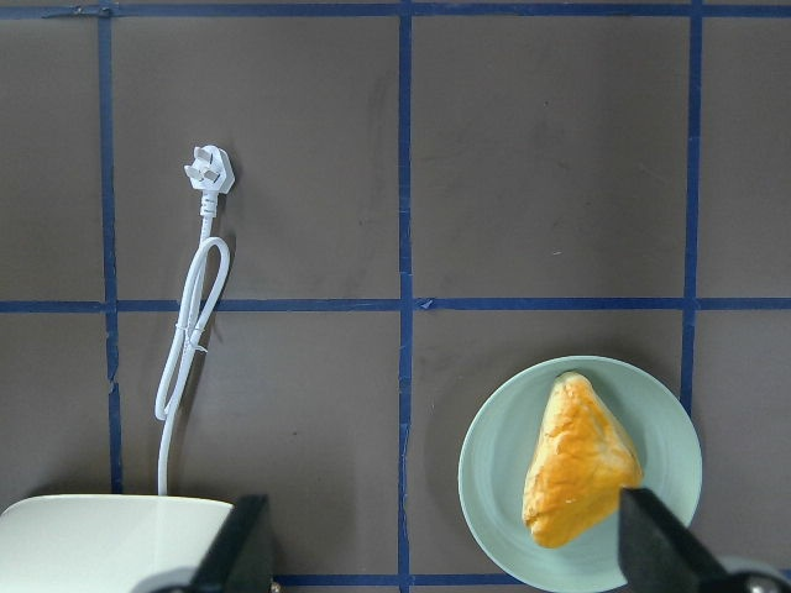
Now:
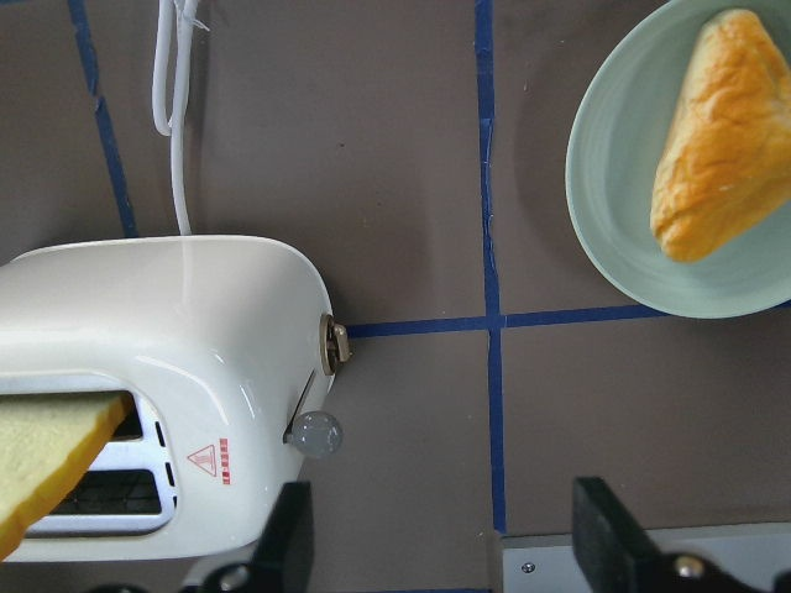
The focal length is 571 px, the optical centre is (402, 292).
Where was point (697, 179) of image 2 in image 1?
[550, 492]
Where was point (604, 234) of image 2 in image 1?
[489, 519]
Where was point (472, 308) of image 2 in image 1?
[387, 567]
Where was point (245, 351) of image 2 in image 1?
out of view
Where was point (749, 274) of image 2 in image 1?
[600, 558]
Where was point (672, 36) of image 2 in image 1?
[534, 385]
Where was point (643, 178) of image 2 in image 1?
[518, 477]
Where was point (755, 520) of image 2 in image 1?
out of view
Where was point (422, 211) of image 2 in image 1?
[352, 488]
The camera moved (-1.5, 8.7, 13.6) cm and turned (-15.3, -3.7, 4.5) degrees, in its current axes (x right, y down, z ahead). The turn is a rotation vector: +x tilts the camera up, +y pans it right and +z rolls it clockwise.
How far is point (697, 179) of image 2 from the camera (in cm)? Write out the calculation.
Match in image 1: (550, 492)
Lens distortion: small
Corrected for the turn = (550, 492) rotated by (15.3, 3.7, -4.5) degrees = (590, 321)
Disparity in y = 321 - 179 = 142 px
Pixels from centre = 321 - 292 = 29 px
Depth = (focal length * move down - pixels from centre * move ahead) / disparity = (571 * 8.7 - 29 * 13.6) / 142 = (4967.7 - 394.4) / 142 = 4573.3 / 142 = 32.2 cm
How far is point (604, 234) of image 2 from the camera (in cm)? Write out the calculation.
Match in image 1: (489, 519)
Lens distortion: small
Corrected for the turn = (489, 519) rotated by (15.3, 3.7, -4.5) degrees = (531, 349)
Disparity in y = 349 - 234 = 115 px
Pixels from centre = 349 - 292 = 57 px
Depth = (focal length * move down - pixels from centre * move ahead) / disparity = (571 * 8.7 - 57 * 13.6) / 115 = (4967.7 - 775.2) / 115 = 4192.5 / 115 = 36.5 cm
